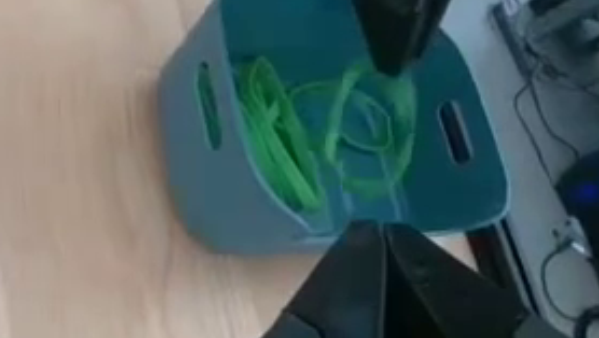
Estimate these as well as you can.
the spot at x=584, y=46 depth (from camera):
108.5 inches
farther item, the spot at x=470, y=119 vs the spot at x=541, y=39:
The spot at x=541, y=39
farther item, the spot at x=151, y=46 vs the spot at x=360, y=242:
The spot at x=151, y=46
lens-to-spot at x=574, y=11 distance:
100.8 inches
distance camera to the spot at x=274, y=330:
2.8 inches
